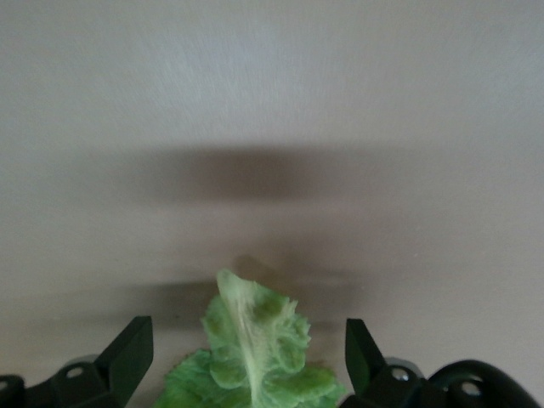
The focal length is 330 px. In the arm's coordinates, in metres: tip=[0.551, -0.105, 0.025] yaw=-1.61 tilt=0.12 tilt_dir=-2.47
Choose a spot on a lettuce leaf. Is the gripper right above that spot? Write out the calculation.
Lettuce leaf: at (253, 367)
Going straight down, the gripper lands at: (251, 316)
Error right in the image ≈ 0.000 m
Error up in the image ≈ -0.033 m
Image right, in the arm's axes = (cos(yaw), sin(yaw)) = (cos(-1.61), sin(-1.61)) = (-0.039, -0.999)
Image up, in the arm's axes = (-sin(yaw), cos(yaw)) = (0.999, -0.039)
Move = error right × image right + error up × image up = 0.000 × (-0.039, -0.999) + (-0.033) × (0.999, -0.039) = (-0.033, 0.001) m
New position = tip + move = (0.551, -0.105) + (-0.033, 0.001) = (0.518, -0.104) m
Length of the move = √((-0.033)² + 0.001²) = 0.033 m
Lined up (within 0.02 m)? 0.033 ≥ 0.02, so no
